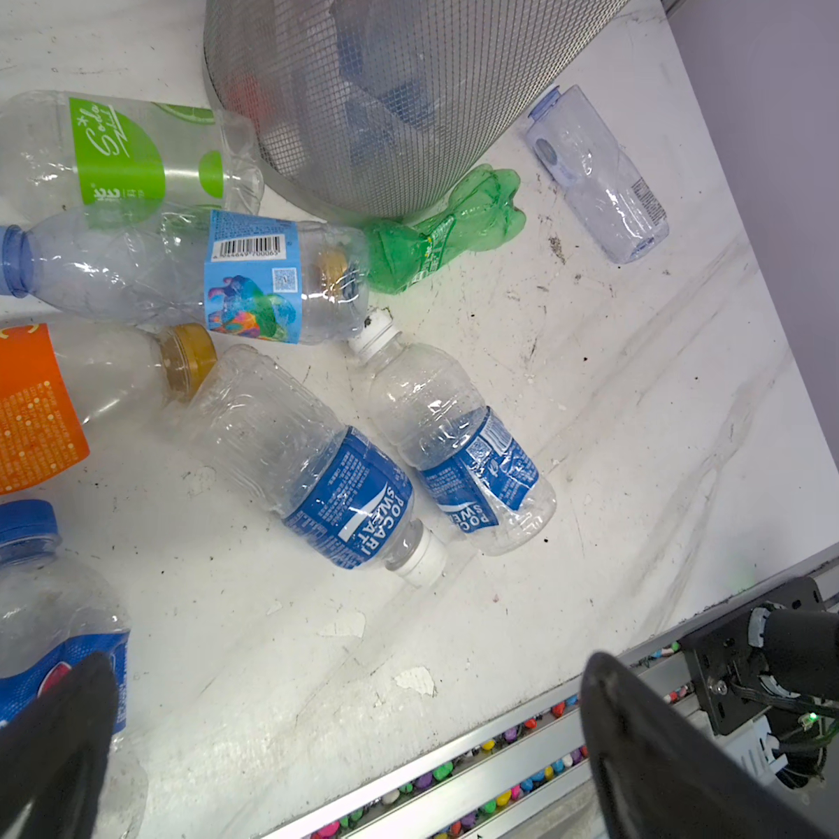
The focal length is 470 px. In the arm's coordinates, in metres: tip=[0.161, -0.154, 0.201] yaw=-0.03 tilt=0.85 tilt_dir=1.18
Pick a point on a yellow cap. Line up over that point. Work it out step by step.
Yellow cap: pixel (187, 345)
Going straight down, the gripper lands at: (218, 616)
Offset right in the picture ≈ -0.032 m
Offset up in the picture ≈ 0.129 m
Picture right, in the arm's axes = (cos(yaw), sin(yaw)) = (cos(-0.03), sin(-0.03)) = (1.000, -0.030)
Picture up, in the arm's axes = (-sin(yaw), cos(yaw)) = (0.030, 1.000)
Move = offset right × picture right + offset up × picture up = -0.032 × (1.000, -0.030) + 0.129 × (0.030, 1.000) = (-0.028, 0.130) m
Goal = tip + move = (0.161, -0.154) + (-0.028, 0.130) = (0.133, -0.024) m
Length of the move = √((-0.028)² + 0.130²) = 0.133 m
Lined up already (within 0.02 m)? 0.133 ≥ 0.02, so no
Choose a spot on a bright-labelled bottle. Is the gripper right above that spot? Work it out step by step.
Bright-labelled bottle: pixel (66, 149)
Going straight down, the gripper lands at: (218, 616)
Offset right in the picture ≈ -0.099 m
Offset up in the picture ≈ 0.209 m
Picture right, in the arm's axes = (cos(yaw), sin(yaw)) = (cos(-0.03), sin(-0.03)) = (1.000, -0.030)
Picture up, in the arm's axes = (-sin(yaw), cos(yaw)) = (0.030, 1.000)
Move = offset right × picture right + offset up × picture up = -0.099 × (1.000, -0.030) + 0.209 × (0.030, 1.000) = (-0.093, 0.212) m
Goal = tip + move = (0.161, -0.154) + (-0.093, 0.212) = (0.068, 0.058) m
Length of the move = √((-0.093)² + 0.212²) = 0.232 m
Lined up (within 0.02 m)? 0.232 ≥ 0.02, so no
